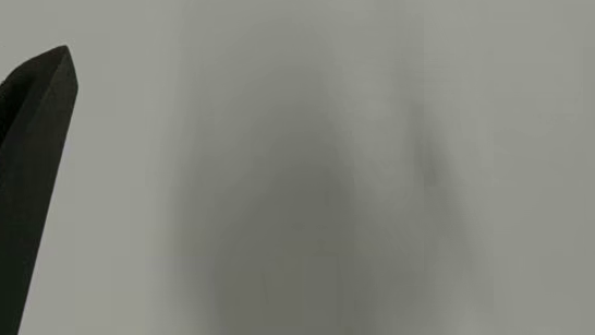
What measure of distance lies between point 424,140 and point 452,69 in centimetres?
4.5

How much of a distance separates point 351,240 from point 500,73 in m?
0.115

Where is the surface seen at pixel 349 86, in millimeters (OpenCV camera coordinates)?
(27, -43, 370)

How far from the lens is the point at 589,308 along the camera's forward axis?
28.8cm

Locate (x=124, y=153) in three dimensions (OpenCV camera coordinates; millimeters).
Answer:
(-94, -8, 384)

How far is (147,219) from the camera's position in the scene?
0.359 meters

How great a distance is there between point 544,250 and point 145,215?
19.1cm

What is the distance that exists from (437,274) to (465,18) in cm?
14.5

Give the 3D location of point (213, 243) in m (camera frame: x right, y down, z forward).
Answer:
(-0.041, 0.036, 0.343)

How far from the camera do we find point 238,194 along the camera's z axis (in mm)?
353

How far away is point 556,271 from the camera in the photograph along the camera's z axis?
298mm

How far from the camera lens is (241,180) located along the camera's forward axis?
1.173ft

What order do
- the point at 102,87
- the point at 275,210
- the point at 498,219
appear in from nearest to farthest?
the point at 498,219, the point at 275,210, the point at 102,87

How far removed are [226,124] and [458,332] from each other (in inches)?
6.31

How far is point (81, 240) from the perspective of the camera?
36.3 centimetres

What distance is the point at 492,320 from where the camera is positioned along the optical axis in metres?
0.295

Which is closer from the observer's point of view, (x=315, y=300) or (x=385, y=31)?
(x=315, y=300)

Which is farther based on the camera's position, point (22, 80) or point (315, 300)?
point (315, 300)

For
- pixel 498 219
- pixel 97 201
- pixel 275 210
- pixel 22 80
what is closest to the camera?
pixel 22 80

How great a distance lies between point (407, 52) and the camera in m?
0.372

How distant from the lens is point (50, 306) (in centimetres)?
34.8

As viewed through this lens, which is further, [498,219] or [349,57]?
[349,57]

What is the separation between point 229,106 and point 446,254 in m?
0.143
